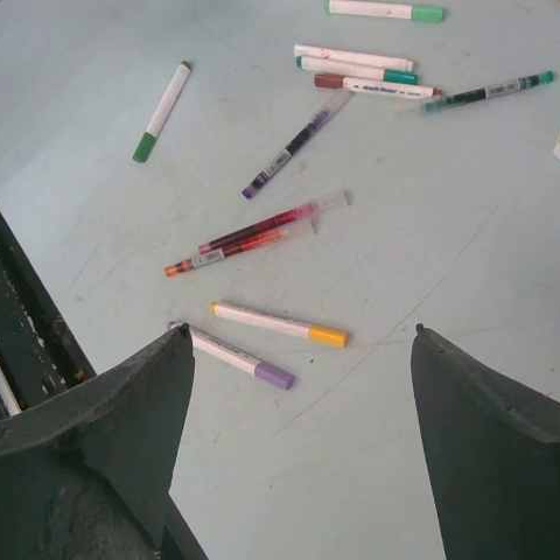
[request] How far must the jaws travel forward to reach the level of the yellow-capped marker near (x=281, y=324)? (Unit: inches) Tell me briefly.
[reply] Something like 6.0 in.
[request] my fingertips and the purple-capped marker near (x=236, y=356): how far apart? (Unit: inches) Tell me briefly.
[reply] 11.0 in away.
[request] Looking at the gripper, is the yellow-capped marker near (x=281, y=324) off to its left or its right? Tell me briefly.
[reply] Going by the photo, left.
